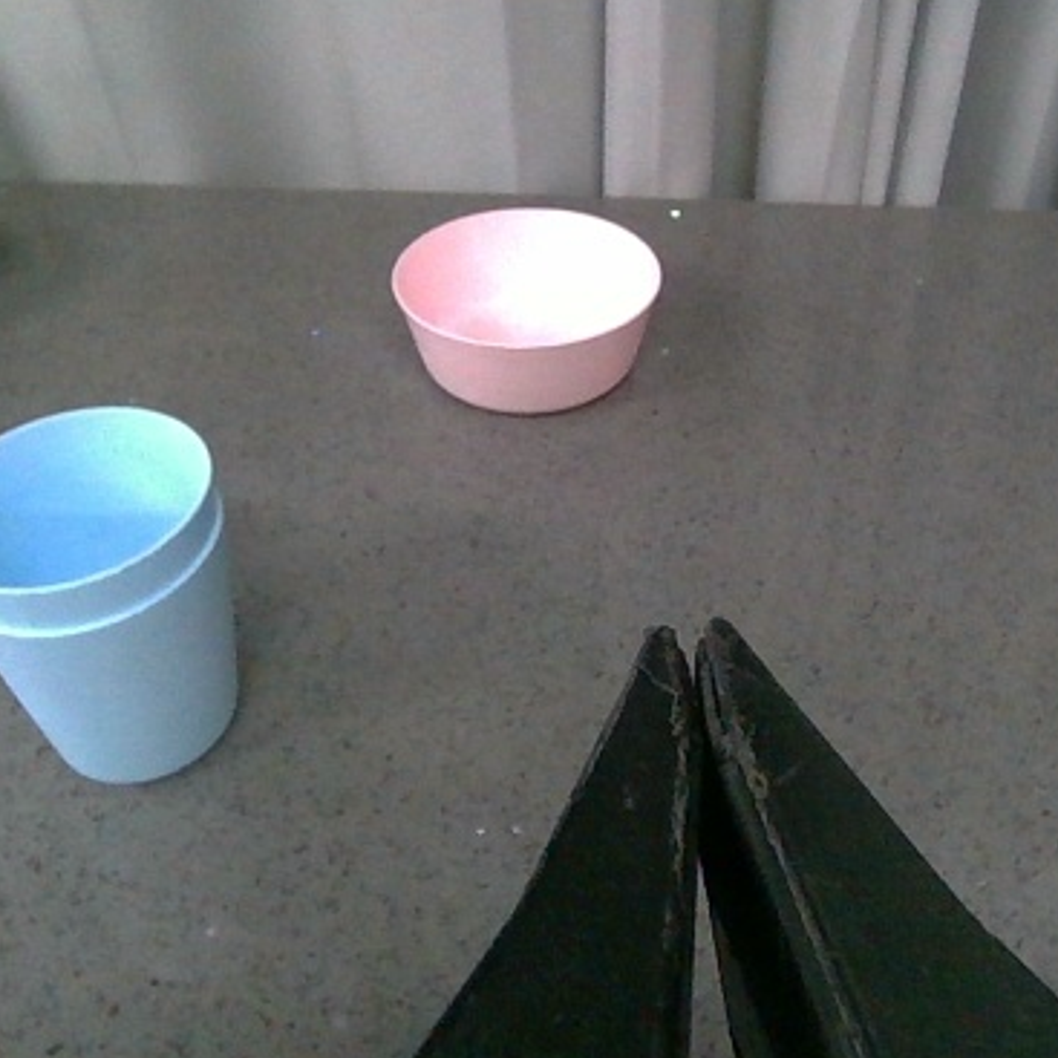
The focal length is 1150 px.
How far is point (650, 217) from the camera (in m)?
0.666
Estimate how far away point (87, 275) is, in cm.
60.7
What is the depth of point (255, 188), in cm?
69.5
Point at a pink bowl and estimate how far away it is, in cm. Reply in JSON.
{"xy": [526, 304], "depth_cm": 56.8}
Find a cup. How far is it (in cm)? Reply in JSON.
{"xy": [70, 540], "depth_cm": 35.4}
